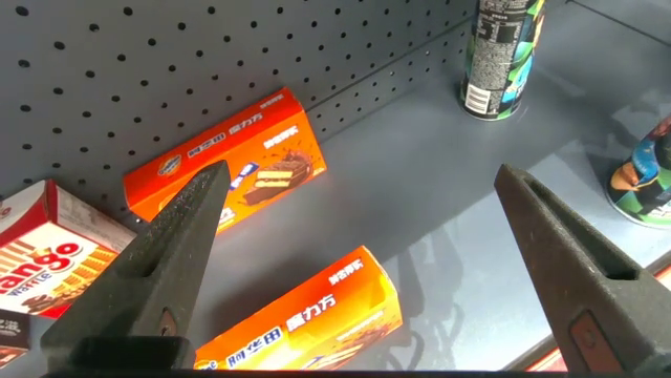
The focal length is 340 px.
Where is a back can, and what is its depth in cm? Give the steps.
Pixel: (501, 53)
Opposite edges: (466, 48), (531, 64)
Apparent size = sqrt((531 - 466)^2 + (64 - 48)^2) = 67 px
Real size: about 6.3 cm
Distance from the camera = focal length * real size / apparent size = 340 * 6.3 / 67 = 32.0 cm
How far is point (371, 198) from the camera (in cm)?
36.1
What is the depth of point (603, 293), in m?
0.07
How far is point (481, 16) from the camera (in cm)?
28.9
